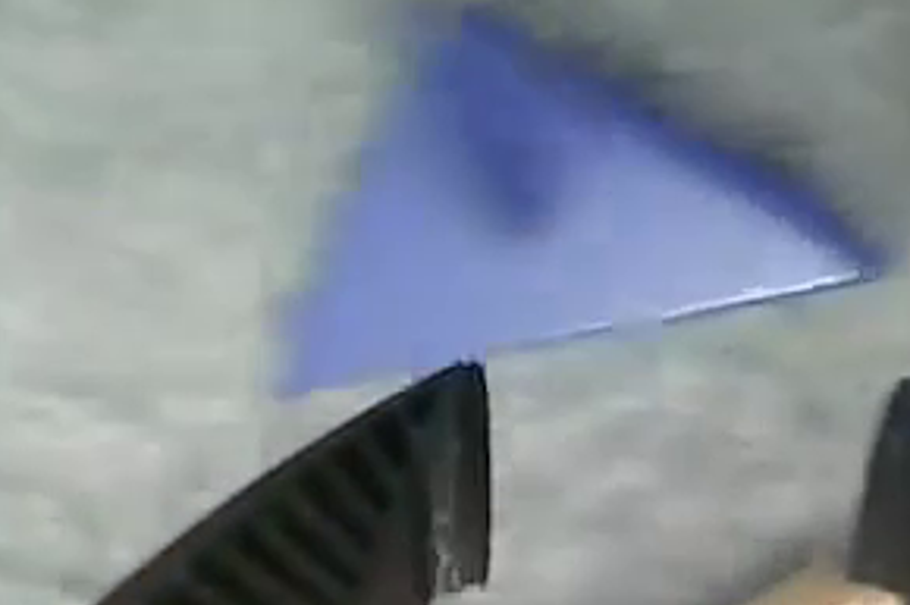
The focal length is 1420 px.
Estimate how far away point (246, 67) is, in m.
0.156
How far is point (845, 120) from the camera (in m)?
0.143
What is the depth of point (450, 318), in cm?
15.6
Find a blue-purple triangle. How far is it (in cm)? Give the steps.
Pixel: (547, 217)
Edge pixels: (519, 24), (584, 334)
Size in the image = √((584 − 519)² + (334 − 24)²) = 317 px
Actual size ≈ 3.4 cm
Distance from the camera = focal length × actual size ÷ size in the image = 1420 × 3.4 ÷ 317 = 15.2 cm
